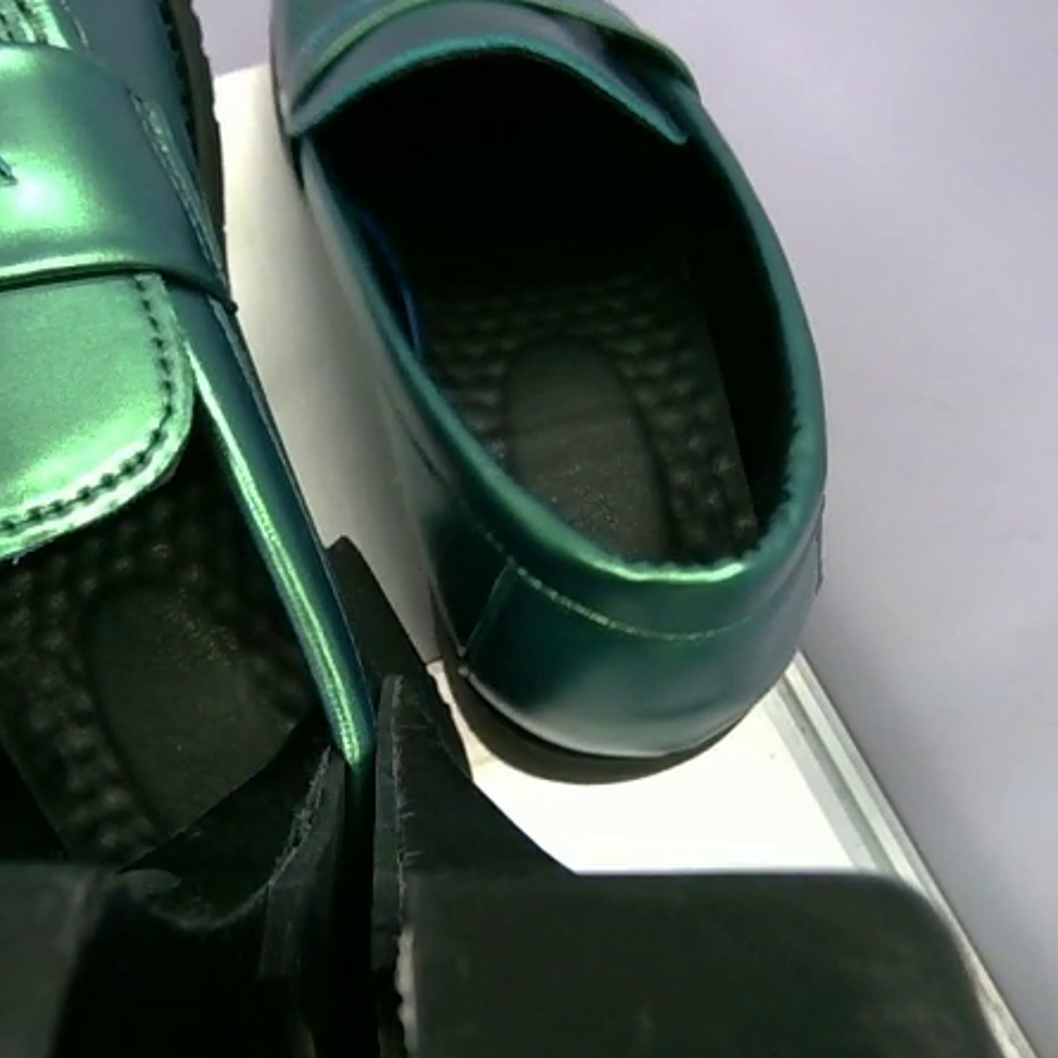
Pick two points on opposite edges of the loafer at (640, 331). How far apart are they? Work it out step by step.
Physical span ≈ 7.0 cm
Edges: (392, 408), (792, 285)
Span in the image = √((792 − 392)² + (408 − 285)²) = 418 px
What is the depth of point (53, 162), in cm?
10.6
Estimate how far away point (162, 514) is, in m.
0.160
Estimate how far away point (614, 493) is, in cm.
19.6
